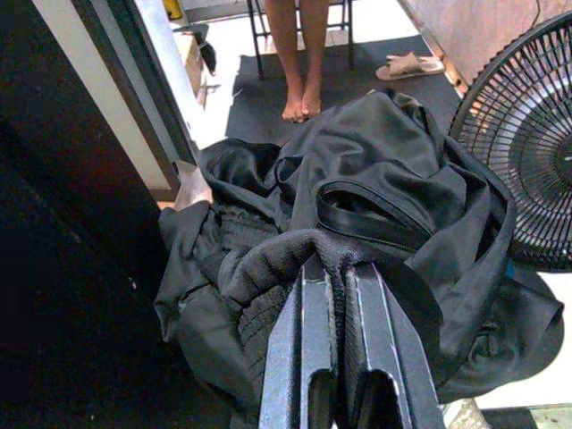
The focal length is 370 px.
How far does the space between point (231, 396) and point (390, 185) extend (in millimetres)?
217

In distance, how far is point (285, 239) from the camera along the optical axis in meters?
0.11

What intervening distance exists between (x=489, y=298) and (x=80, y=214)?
1.003 ft

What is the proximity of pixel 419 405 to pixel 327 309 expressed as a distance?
0.076 ft

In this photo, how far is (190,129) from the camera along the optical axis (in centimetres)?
119.4

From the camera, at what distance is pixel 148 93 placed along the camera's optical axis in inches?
39.99

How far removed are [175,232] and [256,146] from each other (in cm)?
12.0

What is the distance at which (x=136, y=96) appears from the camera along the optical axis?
888mm

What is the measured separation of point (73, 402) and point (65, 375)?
18mm

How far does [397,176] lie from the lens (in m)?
0.30

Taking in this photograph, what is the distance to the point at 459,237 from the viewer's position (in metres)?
0.28

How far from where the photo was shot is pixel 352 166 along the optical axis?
0.33 m

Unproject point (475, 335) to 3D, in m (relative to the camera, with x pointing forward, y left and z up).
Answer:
(0.255, -0.131, -0.084)

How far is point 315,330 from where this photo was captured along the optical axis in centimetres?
6.9

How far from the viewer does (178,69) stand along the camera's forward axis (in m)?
1.15

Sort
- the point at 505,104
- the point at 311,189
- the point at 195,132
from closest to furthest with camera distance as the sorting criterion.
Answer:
the point at 311,189 → the point at 505,104 → the point at 195,132

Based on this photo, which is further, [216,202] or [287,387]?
[216,202]

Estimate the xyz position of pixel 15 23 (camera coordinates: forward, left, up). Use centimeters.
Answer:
(23.2, 17.3, 12.3)

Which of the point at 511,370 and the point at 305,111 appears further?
the point at 305,111

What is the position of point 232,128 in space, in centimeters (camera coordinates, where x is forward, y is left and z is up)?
(137.8, 21.0, 33.2)

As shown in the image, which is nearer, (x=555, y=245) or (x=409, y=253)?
(x=409, y=253)

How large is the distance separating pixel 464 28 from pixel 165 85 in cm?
105.1

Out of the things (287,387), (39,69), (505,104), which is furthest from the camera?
(505,104)
